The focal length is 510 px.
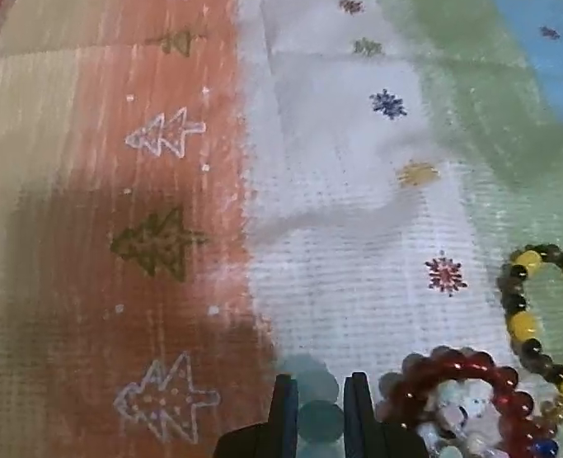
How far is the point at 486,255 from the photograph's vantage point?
0.24 meters

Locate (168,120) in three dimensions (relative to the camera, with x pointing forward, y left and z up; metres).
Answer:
(0.266, 0.061, 0.059)

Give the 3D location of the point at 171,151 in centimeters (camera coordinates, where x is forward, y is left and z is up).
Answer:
(25.3, 5.6, 4.0)

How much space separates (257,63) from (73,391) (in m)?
0.21

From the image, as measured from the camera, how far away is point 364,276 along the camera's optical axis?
0.23 m

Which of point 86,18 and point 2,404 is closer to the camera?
point 2,404

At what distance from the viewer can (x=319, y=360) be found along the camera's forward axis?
7.92 inches

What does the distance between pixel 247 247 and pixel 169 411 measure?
80 millimetres

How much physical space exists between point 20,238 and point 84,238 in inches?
1.33

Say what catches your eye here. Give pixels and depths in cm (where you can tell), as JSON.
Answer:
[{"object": "red bead bracelet", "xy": [520, 431]}, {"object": "pale blue bead bracelet", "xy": [321, 419]}, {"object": "striped cloth", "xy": [114, 219], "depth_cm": 22.8}, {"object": "yellow-and-dark bead bracelet", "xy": [559, 314]}]

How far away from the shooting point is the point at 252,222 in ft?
0.77

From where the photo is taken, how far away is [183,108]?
272 millimetres

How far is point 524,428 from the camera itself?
7.49 inches

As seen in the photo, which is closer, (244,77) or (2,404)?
(2,404)

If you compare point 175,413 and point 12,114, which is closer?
point 175,413

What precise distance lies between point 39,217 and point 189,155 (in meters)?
0.08

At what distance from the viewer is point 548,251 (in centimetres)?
24.7

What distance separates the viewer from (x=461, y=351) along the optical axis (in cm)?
21.0
